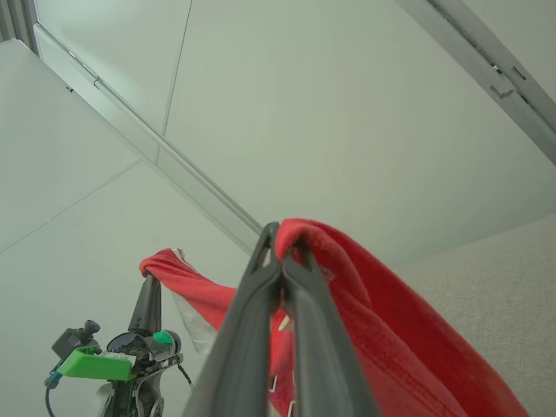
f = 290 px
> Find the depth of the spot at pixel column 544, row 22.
~18.7 inches
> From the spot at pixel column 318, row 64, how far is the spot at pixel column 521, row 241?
~22.6 inches
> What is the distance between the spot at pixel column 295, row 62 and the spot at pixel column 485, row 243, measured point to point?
~23.5 inches
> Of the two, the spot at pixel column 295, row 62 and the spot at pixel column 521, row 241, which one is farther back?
the spot at pixel column 295, row 62
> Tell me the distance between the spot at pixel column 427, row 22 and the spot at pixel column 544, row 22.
~7.6 inches
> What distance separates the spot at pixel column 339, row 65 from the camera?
~27.3 inches
